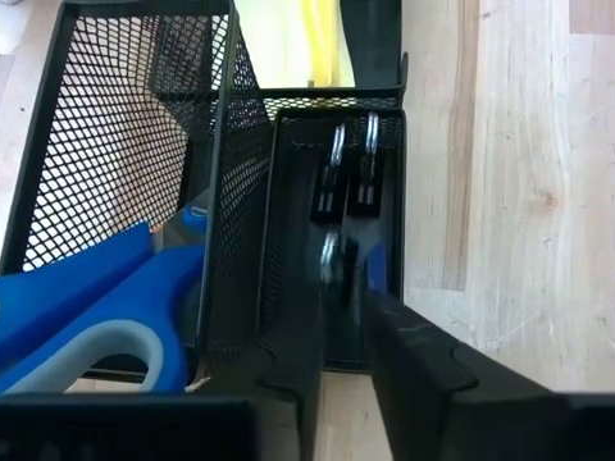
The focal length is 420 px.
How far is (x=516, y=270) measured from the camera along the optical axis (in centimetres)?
17.2

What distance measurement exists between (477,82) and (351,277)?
11.6 centimetres

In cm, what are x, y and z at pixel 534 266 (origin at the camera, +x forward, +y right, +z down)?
(17.1, 9.4, 1.5)

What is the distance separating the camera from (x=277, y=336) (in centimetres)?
7.6

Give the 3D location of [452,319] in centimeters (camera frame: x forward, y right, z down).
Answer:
(17.0, 6.0, 3.7)

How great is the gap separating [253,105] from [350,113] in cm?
4.1

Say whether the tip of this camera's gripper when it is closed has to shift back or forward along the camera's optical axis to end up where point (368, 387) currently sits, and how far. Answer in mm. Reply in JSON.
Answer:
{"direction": "forward", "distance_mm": 47}

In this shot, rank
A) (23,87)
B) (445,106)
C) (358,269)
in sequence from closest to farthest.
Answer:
(358,269), (445,106), (23,87)

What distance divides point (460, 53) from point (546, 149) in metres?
0.064

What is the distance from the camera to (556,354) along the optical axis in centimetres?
16.3

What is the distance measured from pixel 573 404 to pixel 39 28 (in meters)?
0.314

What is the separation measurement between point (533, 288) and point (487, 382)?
0.422ft

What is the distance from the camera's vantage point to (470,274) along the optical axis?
0.174m

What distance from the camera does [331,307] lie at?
16.4cm

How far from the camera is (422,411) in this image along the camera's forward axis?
6.5 centimetres

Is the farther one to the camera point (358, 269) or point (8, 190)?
point (8, 190)

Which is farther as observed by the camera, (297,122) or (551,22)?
(551,22)

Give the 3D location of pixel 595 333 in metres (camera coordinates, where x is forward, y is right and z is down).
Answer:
(0.163, 0.114, 0.041)

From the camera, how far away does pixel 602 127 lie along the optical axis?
0.186 m

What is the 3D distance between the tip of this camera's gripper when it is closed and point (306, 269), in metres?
0.066

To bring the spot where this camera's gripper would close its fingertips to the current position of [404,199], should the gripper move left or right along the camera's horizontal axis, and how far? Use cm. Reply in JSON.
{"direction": "right", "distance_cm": 3.0}

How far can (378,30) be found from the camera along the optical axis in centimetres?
21.2

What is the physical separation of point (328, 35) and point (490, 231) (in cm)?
11.6

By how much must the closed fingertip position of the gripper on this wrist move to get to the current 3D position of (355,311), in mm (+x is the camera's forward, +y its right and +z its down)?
(53, 9, 12)

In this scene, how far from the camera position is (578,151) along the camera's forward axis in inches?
7.23

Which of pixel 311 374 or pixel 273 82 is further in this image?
pixel 273 82

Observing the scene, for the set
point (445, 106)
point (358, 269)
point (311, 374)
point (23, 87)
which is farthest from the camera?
point (23, 87)
